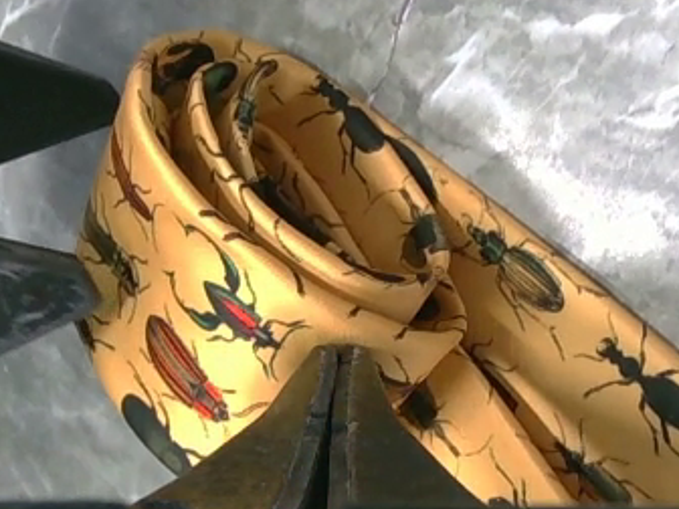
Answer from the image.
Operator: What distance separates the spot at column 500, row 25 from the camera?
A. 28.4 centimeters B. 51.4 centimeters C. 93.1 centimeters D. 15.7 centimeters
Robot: D
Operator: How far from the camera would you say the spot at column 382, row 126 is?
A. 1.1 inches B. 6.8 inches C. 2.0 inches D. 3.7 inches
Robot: B
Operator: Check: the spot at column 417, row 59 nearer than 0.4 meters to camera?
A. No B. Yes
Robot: B
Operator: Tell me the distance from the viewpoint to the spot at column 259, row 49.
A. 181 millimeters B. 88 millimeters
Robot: A
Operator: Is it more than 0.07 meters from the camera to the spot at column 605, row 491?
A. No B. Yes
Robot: B
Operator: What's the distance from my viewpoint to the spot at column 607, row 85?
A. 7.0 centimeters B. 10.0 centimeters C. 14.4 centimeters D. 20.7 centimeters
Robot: C
